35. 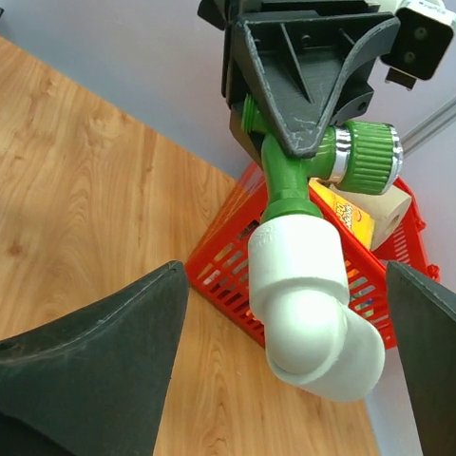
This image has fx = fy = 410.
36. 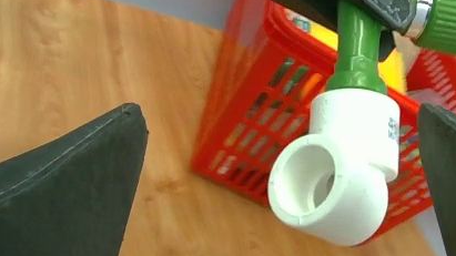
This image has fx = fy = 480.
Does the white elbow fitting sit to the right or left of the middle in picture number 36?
right

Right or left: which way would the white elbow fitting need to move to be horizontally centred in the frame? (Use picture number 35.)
left

